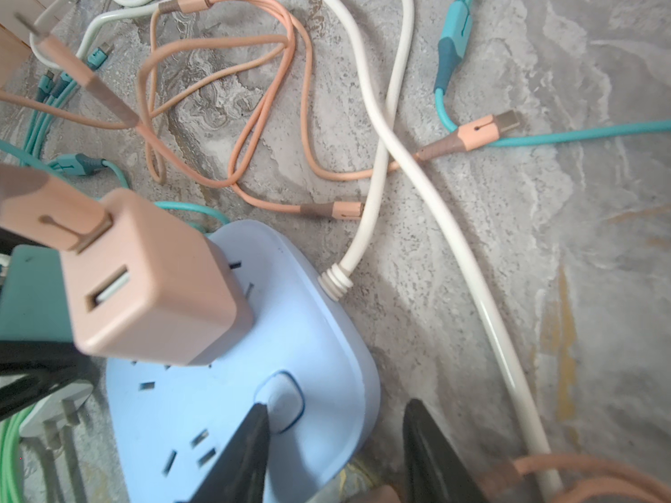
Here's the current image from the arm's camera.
Q: After mirroring the image left-to-right, would the teal plug at <456, 25> sit to the left or right of the pale blue rounded socket block at <178, 409>?
A: Left.
Q: To place a cup beside the pale blue rounded socket block at <178, 409> on the side away from the teal plug at <456, 25>, should it go left or right of the pale blue rounded socket block at <178, 409> in the image?
A: Left.
Q: If y coordinates were measured upward from the bottom edge of the photo, which of the pale blue rounded socket block at <178, 409> or the teal plug at <456, 25> would have the larger y?
A: The teal plug.
